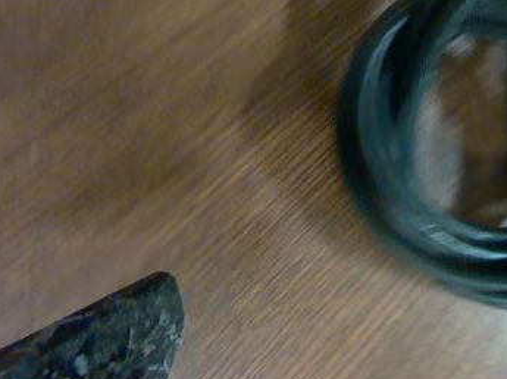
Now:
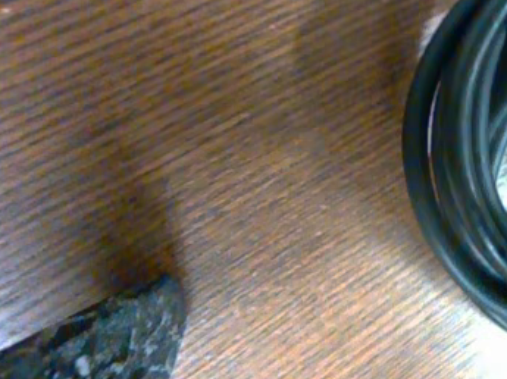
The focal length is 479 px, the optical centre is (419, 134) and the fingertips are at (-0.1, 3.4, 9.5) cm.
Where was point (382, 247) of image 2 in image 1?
[353, 258]
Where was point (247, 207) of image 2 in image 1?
[237, 250]
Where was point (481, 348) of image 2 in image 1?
[463, 323]
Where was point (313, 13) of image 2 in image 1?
[250, 93]
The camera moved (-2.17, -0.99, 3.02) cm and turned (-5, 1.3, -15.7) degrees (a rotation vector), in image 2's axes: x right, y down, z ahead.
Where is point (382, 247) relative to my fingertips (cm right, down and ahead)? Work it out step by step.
Same point in image 1: (353, 258)
Lens distortion: small
Without the rotation = (353, 258) rotated by (5, -1.3, 15.7) degrees = (318, 192)
Disparity in x = 318 - 382 = -64 px
Pixels from centre = 318 - 419 = -101 px
Depth = (focal length * move right - pixels from centre * move ahead) / disparity = (479 * (-2.17) - (-101) * 3.02) / (-64) = (-1039.43 - (-305.02)) / (-64) = -734.41 / (-64) = 11.5 cm
Right of the camera = (x - centre x) * depth / focal length = (382 - 419) * 11.5 / 479 = -0.9 cm
Down from the camera = (y - centre y) * depth / focal length = (247 - 134) * 11.5 / 479 = 2.7 cm
Offset = (right, down, depth) - fingertips = (-0.9, 2.7, 11.5) - (-0.1, 3.4, 9.5) = (-0.8, -0.7, 2.0) cm
Would the fingertips close on that exact spot? no
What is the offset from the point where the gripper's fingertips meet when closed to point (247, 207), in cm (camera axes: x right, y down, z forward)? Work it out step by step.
Same point in image 1: (237, 250)
Lens distortion: small
Without the rotation = (237, 250) rotated by (5, -1.3, 15.7) degrees = (208, 153)
Disparity in y = 153 - 207 = -54 px
Pixels from centre = 153 - 134 = 19 px
Depth = (focal length * move down - pixels from centre * move ahead) / disparity = (479 * (-0.99) - 19 * 3.02) / (-54) = (-474.21 - 57.38) / (-54) = -531.59 / (-54) = 9.8 cm
Right of the camera = (x - centre x) * depth / focal length = (247 - 419) * 9.8 / 479 = -3.5 cm
Down from the camera = (y - centre y) * depth / focal length = (207 - 134) * 9.8 / 479 = 1.5 cm
Offset = (right, down, depth) - fingertips = (-3.5, 1.5, 9.8) - (-0.1, 3.4, 9.5) = (-3.4, -1.9, 0.3) cm
Would the fingertips close on that exact spot? maybe
